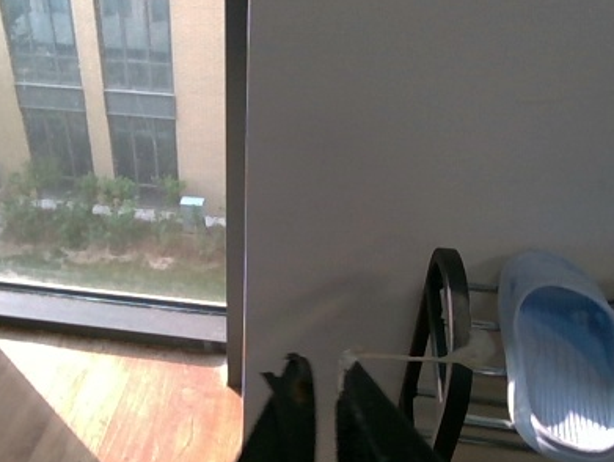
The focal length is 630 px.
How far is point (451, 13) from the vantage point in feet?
1.709

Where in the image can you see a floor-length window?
(10, 62)

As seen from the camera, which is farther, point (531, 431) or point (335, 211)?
point (335, 211)

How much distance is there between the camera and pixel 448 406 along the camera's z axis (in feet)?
1.647

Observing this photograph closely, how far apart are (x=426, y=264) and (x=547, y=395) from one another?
0.643 ft

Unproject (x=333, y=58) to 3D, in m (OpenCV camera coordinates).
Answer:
(0.023, -0.149, 0.550)

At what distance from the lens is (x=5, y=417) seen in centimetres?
111.2

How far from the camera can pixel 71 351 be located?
128.1 cm

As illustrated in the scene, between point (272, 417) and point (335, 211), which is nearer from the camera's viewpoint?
point (272, 417)

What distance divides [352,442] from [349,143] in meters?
0.522

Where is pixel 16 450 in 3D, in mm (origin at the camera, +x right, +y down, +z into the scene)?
(-507, 383, 1051)

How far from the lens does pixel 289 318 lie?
701 mm

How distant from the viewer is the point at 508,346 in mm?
521

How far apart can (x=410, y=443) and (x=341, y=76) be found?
50.9 centimetres

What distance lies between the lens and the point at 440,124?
574 mm

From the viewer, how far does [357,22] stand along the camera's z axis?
532 mm

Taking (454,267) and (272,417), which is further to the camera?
(454,267)

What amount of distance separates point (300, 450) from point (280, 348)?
662 millimetres
